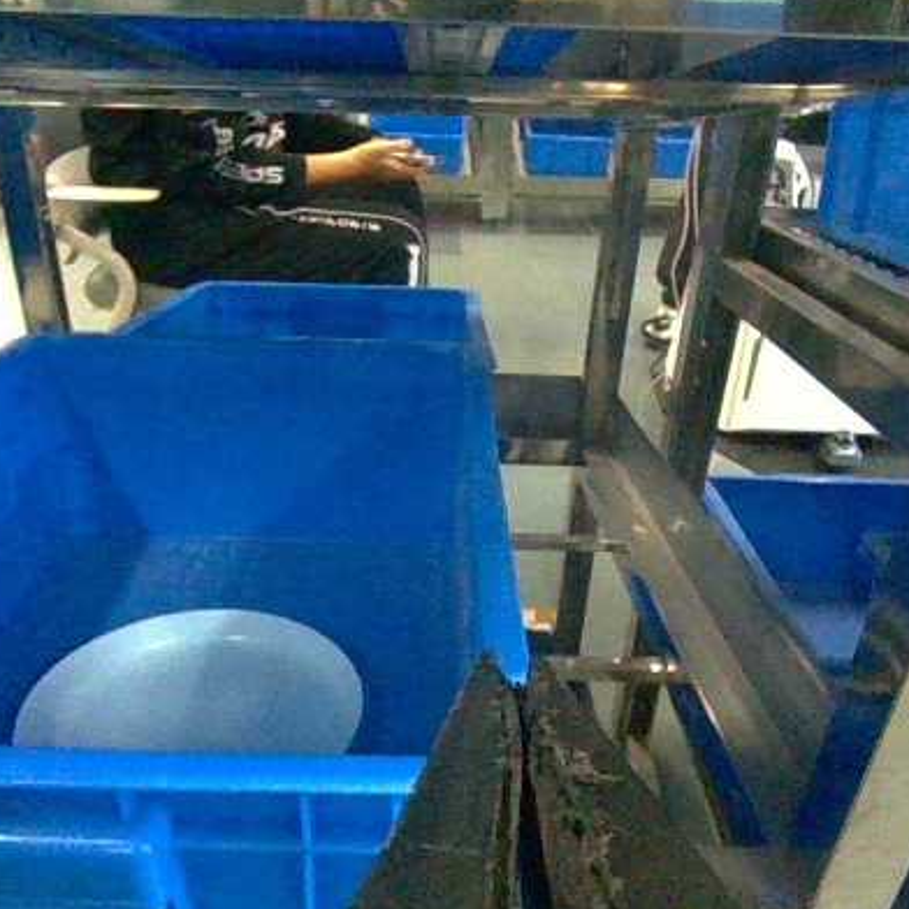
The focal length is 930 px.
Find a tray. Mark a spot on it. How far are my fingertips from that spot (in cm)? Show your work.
Where the fingertips would meet: at (506, 684), depth ≈ 10.1 cm
Tray: at (188, 682), depth ≈ 56.5 cm
Forward = object depth - fingertip depth = 56.5 - 10.1 = 46.4 cm
Right of the fingertips ≈ -15.2 cm
Down from the fingertips ≈ 10.4 cm
Total distance = √(forward² + right² + down²) = √(46.4² + (-15.2)² + 10.4²) = 49.9 cm
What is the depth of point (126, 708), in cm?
54.1
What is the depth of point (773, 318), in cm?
83.7
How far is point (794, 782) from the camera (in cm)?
53.9
